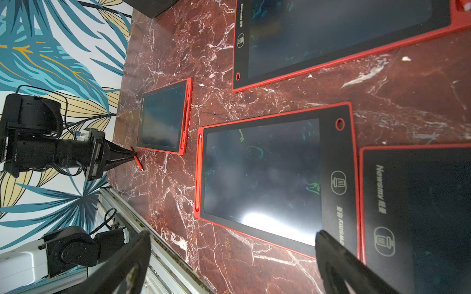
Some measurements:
gripper advance needed to reach the stylus near <139, 161> ... 311 mm
camera range to the small tablet near <164, 118> ... 374 mm
vertical error from the tool axis to the writing tablet near <414, 180>, wrist view ... Up by 9 mm
the stylus near <139, 161> horizontal offset from tool tip ... Left by 247 mm
gripper approach distance the writing tablet near <414, 180> ... 41 mm
sideways move to the small tablet near <164, 118> ... Left by 154 mm
